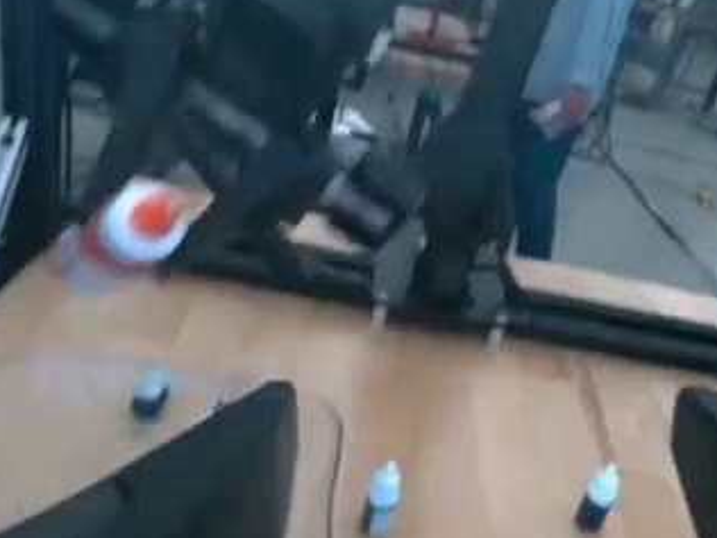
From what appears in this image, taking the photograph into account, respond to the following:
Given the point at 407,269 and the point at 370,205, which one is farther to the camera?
the point at 407,269

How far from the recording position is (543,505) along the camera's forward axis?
18.91 inches

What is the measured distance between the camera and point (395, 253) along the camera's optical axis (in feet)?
2.219

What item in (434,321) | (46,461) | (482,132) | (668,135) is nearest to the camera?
(46,461)

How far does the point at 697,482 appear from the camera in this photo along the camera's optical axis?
94mm

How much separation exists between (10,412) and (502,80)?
0.430m

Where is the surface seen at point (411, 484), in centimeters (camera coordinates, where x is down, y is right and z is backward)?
(14.2, 3.6, -47.8)

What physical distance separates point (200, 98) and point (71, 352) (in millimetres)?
285

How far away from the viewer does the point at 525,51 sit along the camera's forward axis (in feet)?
1.944

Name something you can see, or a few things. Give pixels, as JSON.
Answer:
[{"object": "person", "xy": [572, 35]}]

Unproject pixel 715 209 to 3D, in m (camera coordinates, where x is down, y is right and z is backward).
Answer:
(-0.360, 2.166, -4.301)

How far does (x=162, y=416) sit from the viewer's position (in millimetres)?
497

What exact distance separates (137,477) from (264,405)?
0.024 m

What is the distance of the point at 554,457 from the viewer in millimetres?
531

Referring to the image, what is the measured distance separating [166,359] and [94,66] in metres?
0.260

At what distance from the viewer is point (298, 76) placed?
0.317 metres

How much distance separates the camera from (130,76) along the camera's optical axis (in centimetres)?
31.3

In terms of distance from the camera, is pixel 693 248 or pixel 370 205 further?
pixel 693 248
